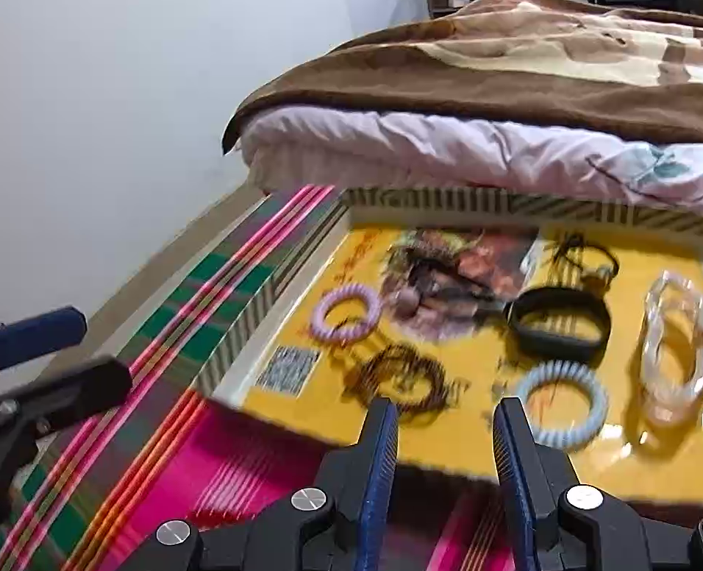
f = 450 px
What is the distance between the camera and the point at x=379, y=132 in m? Format: JSON

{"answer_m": 0.716}

If you measured from the camera, would the point at x=554, y=26 or the point at x=626, y=17 be closer? Format: JSON

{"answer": "point at x=554, y=26"}

how far away is the point at x=212, y=39 from the camera in this shot
[m] Format: JSON

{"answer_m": 1.351}

